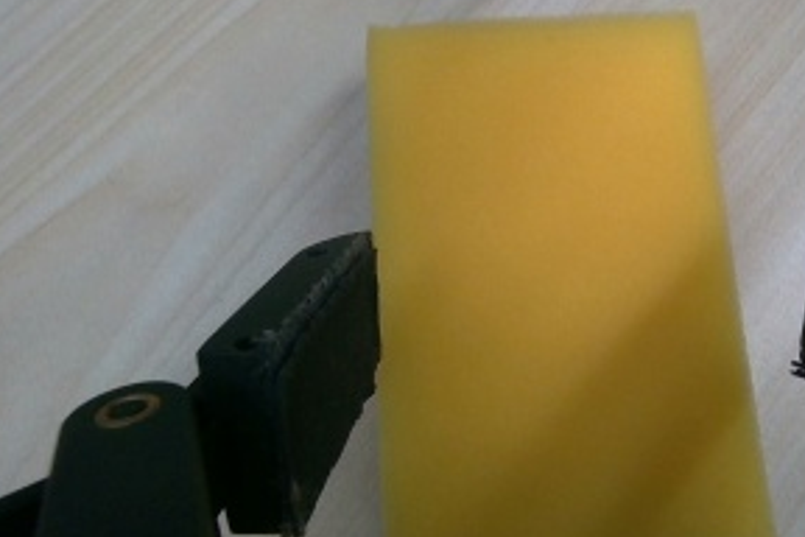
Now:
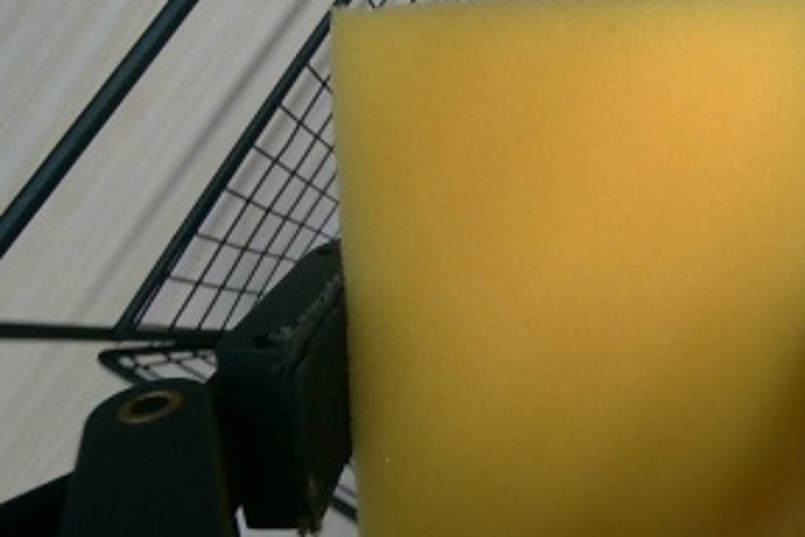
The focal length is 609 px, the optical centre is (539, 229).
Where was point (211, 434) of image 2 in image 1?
on the gripper
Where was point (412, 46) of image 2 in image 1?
moved
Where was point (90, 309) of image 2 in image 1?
out of view
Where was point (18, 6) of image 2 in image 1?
out of view
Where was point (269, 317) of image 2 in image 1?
on the gripper
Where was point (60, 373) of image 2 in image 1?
out of view
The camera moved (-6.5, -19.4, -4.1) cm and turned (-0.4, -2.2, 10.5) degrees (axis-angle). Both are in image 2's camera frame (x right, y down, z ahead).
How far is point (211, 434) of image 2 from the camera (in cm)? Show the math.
Same point in image 1: it moves with the camera, so can't triangulate
Estimated depth ~ 5.9 cm
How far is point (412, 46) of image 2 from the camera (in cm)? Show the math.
Same point in image 1: it moved, so can't triangulate
Estimated depth ~ 7.8 cm
